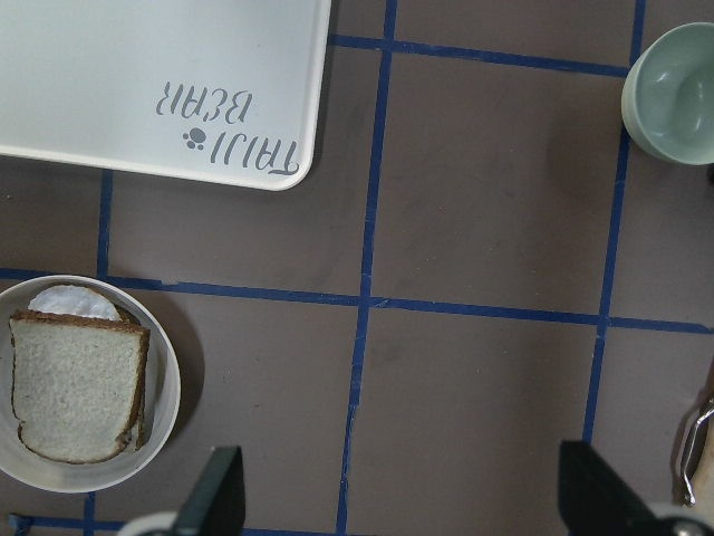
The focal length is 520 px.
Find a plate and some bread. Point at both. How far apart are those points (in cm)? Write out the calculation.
Plate: at (169, 392), depth ≈ 49.0 cm
Bread: at (76, 385), depth ≈ 45.5 cm
Offset in the image plane ≈ 7.1 cm
Depth offset = 49.0 - 45.5 = 3.5 cm
Distance = √(offset in the image plane² + depth offset²) = √(7.1² + 3.5²) = 7.9 cm
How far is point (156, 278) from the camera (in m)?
0.486
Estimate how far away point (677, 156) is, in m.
0.471
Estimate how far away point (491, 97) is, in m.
0.489
